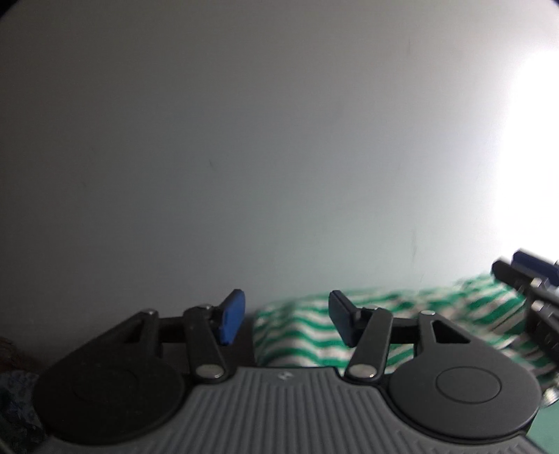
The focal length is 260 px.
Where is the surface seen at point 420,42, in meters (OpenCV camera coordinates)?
(0.117, -0.167, 0.161)

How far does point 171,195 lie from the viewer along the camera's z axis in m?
0.21

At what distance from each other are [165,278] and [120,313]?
0.318 feet

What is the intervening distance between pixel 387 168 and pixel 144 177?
21.1 centimetres

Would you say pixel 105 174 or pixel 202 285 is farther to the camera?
pixel 202 285

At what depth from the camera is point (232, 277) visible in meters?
0.24

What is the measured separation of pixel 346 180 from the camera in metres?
0.21

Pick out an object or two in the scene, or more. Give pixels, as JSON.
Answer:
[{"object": "striped cloth", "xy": [314, 335]}]

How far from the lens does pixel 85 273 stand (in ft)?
0.76

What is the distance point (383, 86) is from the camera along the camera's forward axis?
7.08 inches

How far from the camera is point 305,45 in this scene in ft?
0.54

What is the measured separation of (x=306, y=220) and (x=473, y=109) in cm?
20.5

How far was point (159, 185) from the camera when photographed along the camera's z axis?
0.20 metres

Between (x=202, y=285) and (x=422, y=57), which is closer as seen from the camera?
(x=422, y=57)

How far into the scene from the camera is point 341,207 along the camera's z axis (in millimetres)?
221

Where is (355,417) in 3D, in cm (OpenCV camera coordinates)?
(1.5, 4.1, 4.5)

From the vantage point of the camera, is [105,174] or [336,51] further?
[105,174]

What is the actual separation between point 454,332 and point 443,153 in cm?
18.9
